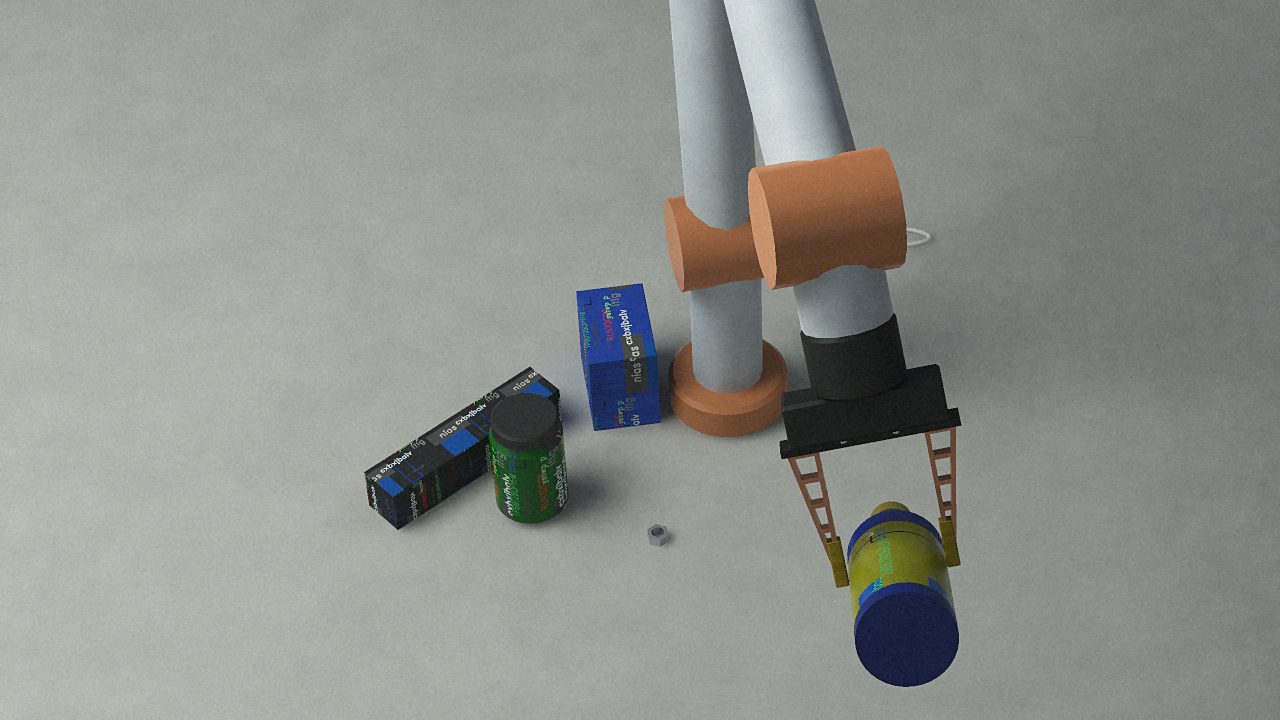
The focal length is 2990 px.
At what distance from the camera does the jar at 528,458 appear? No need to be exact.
2.4 meters
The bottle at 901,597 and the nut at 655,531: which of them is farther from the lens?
the nut
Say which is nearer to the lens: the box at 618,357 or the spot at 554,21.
the box at 618,357
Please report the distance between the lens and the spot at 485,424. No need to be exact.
2.5 meters
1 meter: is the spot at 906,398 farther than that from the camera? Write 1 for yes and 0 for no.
1
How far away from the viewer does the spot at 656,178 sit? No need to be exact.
2.8 meters
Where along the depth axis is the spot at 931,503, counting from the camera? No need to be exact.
2.5 meters
